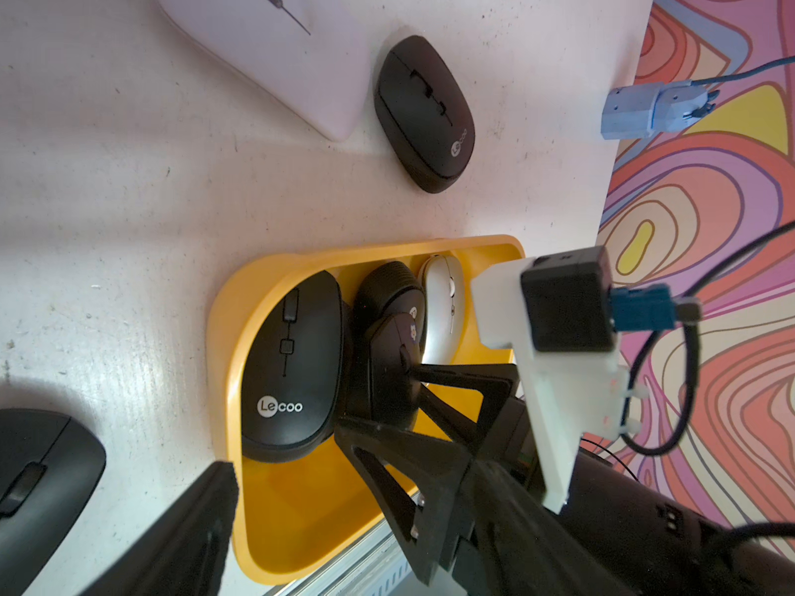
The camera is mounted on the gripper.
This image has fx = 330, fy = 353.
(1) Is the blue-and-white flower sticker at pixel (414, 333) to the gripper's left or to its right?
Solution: Right.
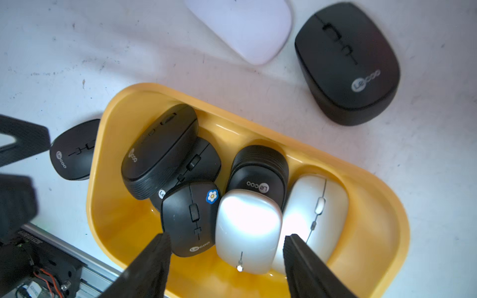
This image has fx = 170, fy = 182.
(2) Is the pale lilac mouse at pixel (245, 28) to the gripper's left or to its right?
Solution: Right.
